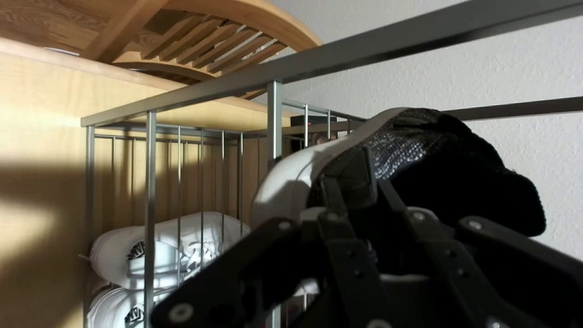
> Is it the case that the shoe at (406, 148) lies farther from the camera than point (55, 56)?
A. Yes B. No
B
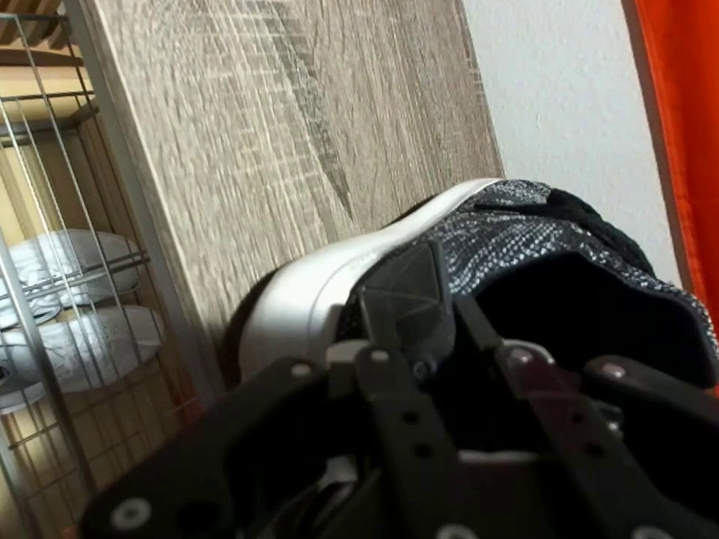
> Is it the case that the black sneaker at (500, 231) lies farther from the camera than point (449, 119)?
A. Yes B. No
B
